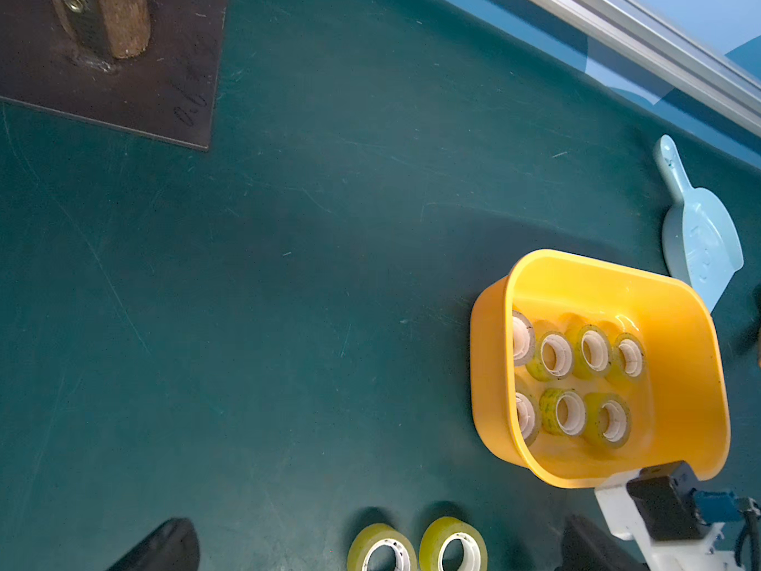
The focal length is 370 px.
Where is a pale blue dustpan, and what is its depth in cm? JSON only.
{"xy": [701, 238], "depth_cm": 45.0}
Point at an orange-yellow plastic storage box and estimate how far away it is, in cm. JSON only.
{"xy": [557, 284], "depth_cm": 34.0}
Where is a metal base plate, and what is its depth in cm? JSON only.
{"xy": [19, 58], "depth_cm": 23.6}
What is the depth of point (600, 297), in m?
0.359
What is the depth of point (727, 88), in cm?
43.0
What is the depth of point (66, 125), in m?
0.239
